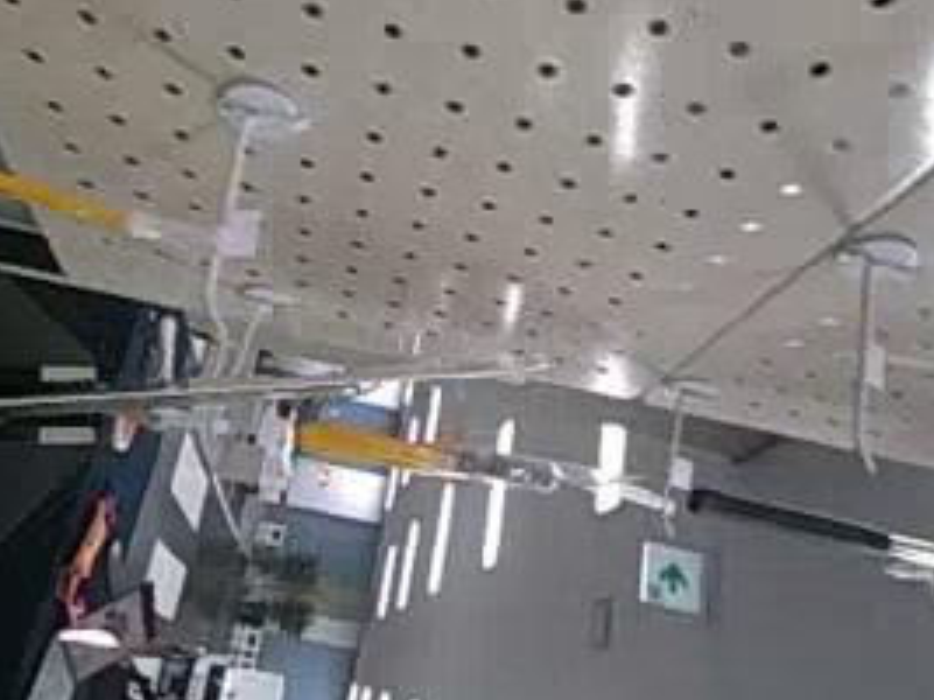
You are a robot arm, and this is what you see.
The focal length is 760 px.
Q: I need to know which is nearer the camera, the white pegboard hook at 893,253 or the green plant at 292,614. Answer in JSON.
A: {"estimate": "white pegboard hook"}
